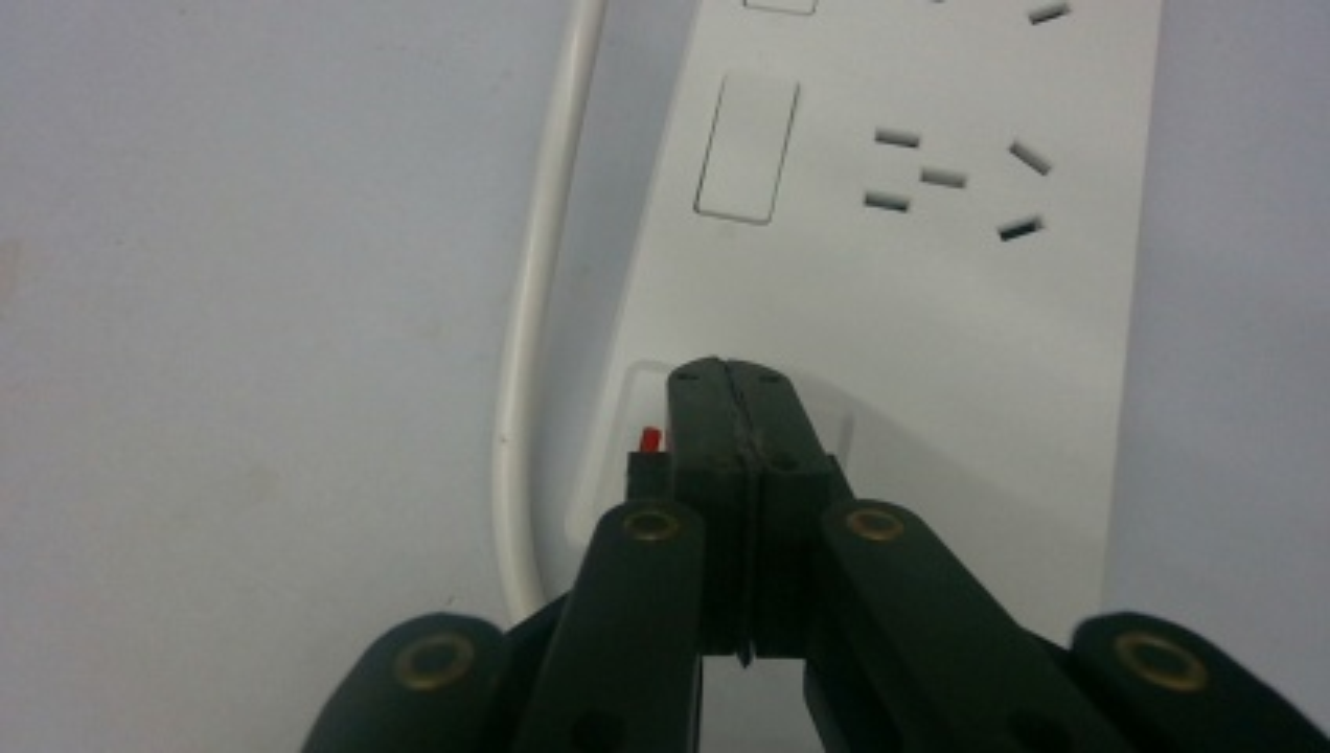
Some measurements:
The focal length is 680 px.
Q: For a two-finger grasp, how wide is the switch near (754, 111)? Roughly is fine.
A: 13 millimeters
